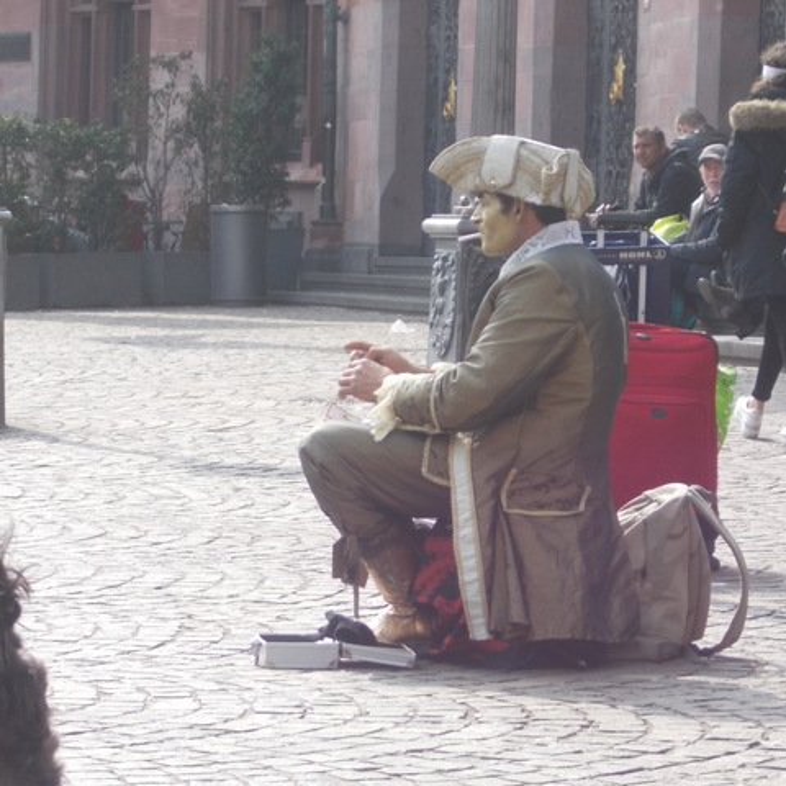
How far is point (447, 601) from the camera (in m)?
12.641
